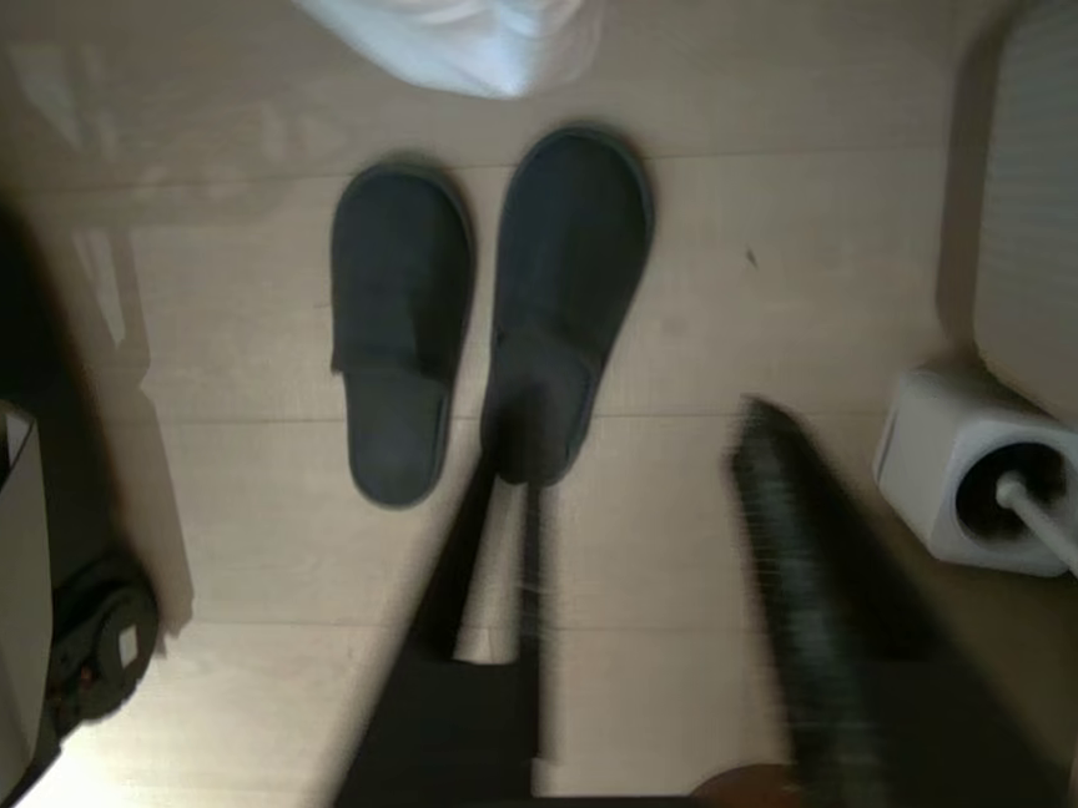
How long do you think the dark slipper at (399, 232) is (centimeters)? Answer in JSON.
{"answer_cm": 28.6}
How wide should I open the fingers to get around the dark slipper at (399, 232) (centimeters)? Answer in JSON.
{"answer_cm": 10.9}
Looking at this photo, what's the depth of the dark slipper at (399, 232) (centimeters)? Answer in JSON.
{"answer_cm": 63.9}
